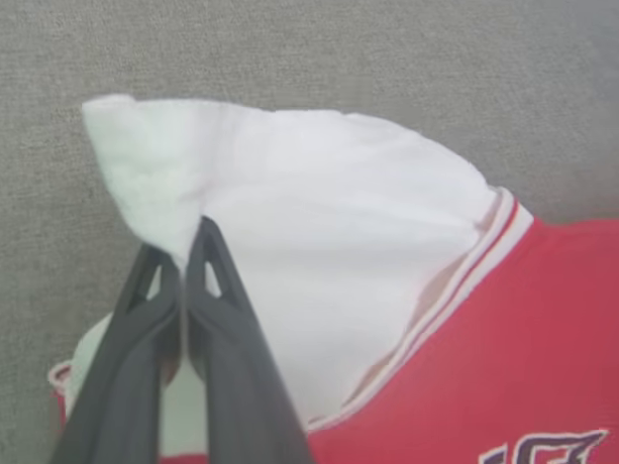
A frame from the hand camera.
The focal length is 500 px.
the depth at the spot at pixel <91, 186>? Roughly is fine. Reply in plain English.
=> The z-distance from the camera to the spot at pixel <91, 186> is 18cm.
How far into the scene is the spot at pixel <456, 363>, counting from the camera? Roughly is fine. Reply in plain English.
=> Relative to the camera, the spot at pixel <456, 363> sits at a depth of 20cm.
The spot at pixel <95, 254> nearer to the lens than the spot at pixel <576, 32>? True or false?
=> True.
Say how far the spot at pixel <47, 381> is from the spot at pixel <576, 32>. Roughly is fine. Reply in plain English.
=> In the real scene, the spot at pixel <47, 381> and the spot at pixel <576, 32> are separated by 39cm, point to point.
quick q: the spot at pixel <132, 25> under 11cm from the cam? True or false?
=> False.
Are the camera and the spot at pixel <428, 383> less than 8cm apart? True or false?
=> False.
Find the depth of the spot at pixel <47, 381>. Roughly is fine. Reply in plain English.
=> The camera's distance to the spot at pixel <47, 381> comes out to 16cm.
